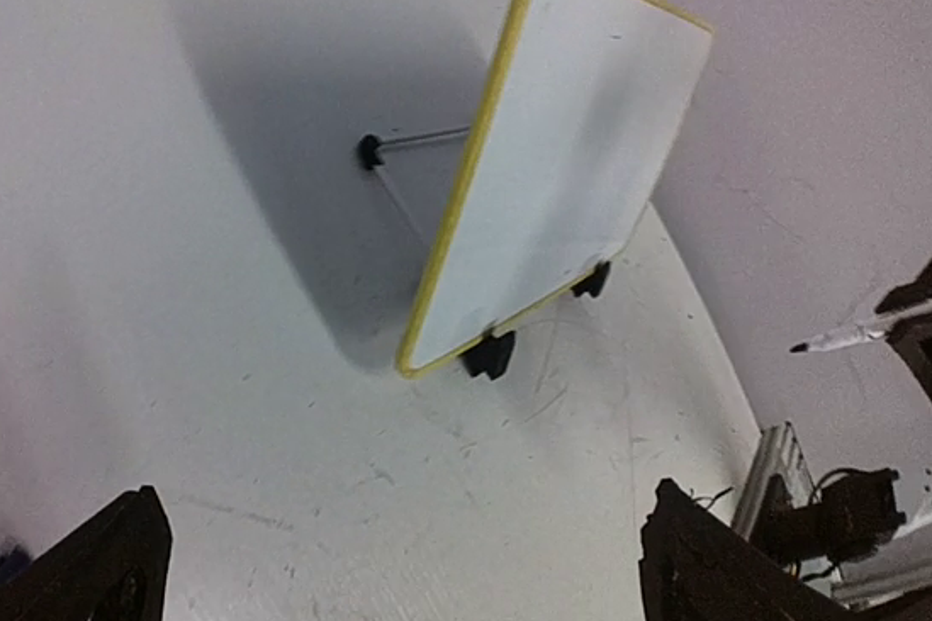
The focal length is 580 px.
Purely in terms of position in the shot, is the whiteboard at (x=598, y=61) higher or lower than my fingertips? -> higher
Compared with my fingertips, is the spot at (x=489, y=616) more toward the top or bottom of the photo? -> bottom
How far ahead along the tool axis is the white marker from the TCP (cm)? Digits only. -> 10.0
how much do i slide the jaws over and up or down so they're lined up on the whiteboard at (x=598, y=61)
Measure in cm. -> right: 9.1 and up: 5.0
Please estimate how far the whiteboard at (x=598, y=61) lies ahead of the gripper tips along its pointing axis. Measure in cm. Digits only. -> 21.0
